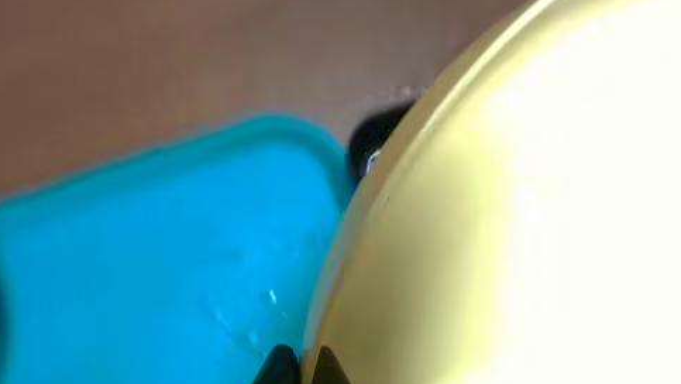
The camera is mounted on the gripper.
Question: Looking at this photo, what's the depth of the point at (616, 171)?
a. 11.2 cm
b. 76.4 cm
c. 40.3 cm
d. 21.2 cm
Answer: a

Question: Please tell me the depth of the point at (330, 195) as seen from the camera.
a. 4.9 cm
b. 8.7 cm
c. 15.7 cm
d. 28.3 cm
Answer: d

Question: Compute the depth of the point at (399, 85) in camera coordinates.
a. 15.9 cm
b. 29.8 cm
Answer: b

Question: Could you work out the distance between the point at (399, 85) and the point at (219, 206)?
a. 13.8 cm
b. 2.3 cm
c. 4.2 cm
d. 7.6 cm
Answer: a

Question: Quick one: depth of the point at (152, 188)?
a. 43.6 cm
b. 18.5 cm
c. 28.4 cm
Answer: c

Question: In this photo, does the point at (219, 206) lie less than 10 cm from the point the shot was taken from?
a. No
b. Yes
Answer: a

